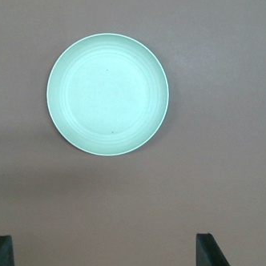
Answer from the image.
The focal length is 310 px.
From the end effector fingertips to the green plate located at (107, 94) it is 44.3 cm.
